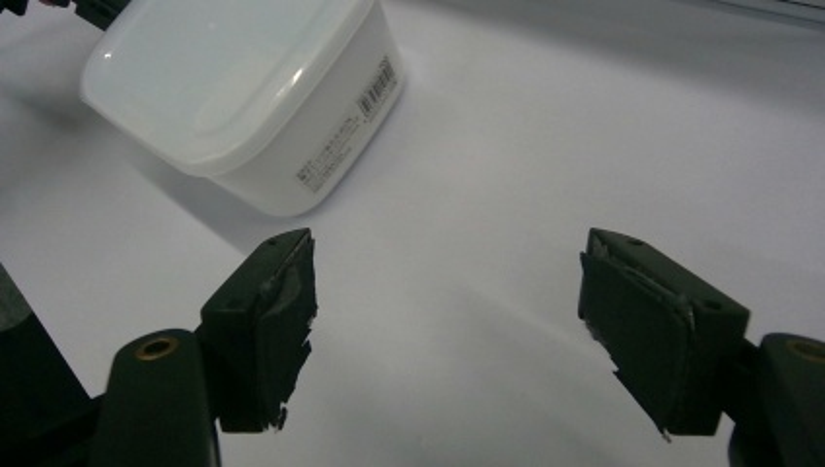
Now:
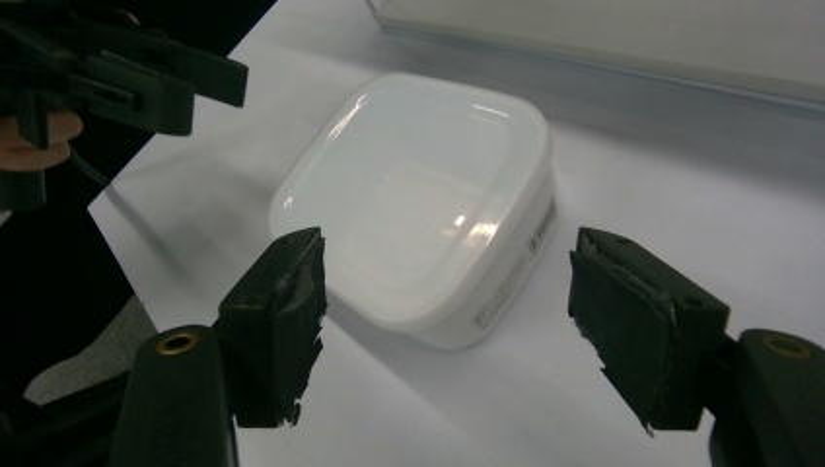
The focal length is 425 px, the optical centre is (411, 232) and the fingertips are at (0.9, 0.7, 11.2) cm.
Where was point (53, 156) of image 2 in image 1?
out of view
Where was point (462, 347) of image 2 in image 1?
[294, 215]
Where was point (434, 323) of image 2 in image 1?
[235, 168]
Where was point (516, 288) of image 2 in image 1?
[352, 153]
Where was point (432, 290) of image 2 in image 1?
[234, 133]
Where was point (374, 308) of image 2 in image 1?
[169, 149]
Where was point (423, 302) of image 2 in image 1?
[220, 145]
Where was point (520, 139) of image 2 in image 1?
out of view
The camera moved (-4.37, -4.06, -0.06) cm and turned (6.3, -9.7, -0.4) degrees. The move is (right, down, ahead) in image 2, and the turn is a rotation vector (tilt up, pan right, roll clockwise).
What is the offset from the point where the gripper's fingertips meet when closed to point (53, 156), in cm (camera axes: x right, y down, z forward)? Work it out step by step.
Same point in image 1: out of view, so can't triangulate
Estimated depth ~ 24.9 cm
Right of the camera ~ -21.3 cm
Down from the camera ~ -4.5 cm
From the fingertips = (right, down, depth) - fingertips = (-21.3, -4.5, 24.9) - (0.9, 0.7, 11.2) = (-22.2, -5.2, 13.7) cm
If I closed now, would that point be between the fingertips? no
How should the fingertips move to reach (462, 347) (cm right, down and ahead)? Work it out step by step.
Same point in image 1: (294, 215)
Lens distortion: small
Without the rotation = (294, 215) rotated by (-6.3, 9.7, 0.4) degrees = (369, 261)
Shift in x = 369 - 462 = -93 px
Pixels from centre = 369 - 411 = -42 px
Depth = (focal length * move right - pixels from centre * move ahead) / shift = (425 * (-4.37) - (-42) * (-0.06)) / (-93) = (-1857.25 - 2.52) / (-93) = -1859.77 / (-93) = 20.0 cm
Right of the camera = (x - centre x) * depth / focal length = (462 - 411) * 20.0 / 425 = 2.4 cm
Down from the camera = (y - centre y) * depth / focal length = (347 - 232) * 20.0 / 425 = 5.4 cm
From the fingertips = (right, down, depth) - fingertips = (2.4, 5.4, 20.0) - (0.9, 0.7, 11.2) = (1.5, 4.7, 8.8) cm
If I closed now, would that point be between the fingertips? no
